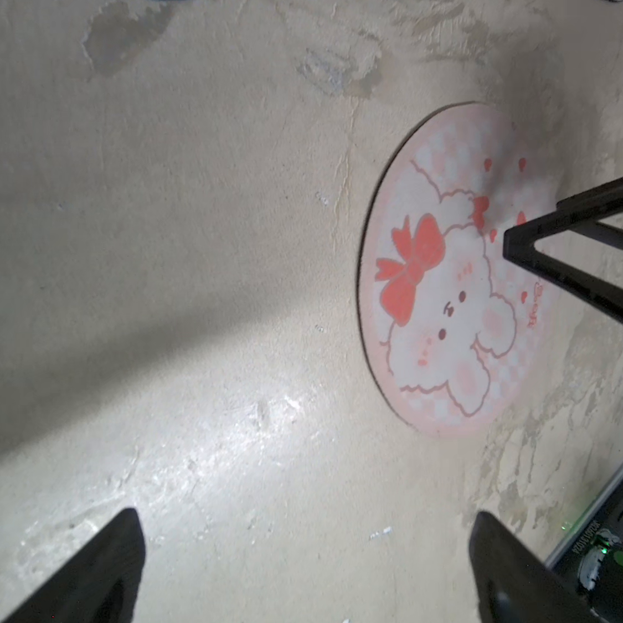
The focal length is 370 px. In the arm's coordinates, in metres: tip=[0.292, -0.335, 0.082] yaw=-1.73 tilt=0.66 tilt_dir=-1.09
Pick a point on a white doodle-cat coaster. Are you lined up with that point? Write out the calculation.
White doodle-cat coaster: at (453, 310)
Where the gripper would land if it went straight down: (238, 444)
Offset right in the image ≈ 0.124 m
Offset up in the image ≈ 0.046 m
Image right, in the arm's axes = (cos(yaw), sin(yaw)) = (cos(-1.73), sin(-1.73)) = (-0.159, -0.987)
Image up, in the arm's axes = (-sin(yaw), cos(yaw)) = (0.987, -0.159)
Move = offset right × image right + offset up × image up = 0.124 × (-0.159, -0.987) + 0.046 × (0.987, -0.159) = (0.026, -0.130) m
Target = tip + move = (0.292, -0.335) + (0.026, -0.130) = (0.318, -0.465) m
Length of the move = √(0.026² + (-0.130)²) = 0.133 m
Lined up (within 0.02 m)? 0.133 ≥ 0.02, so no
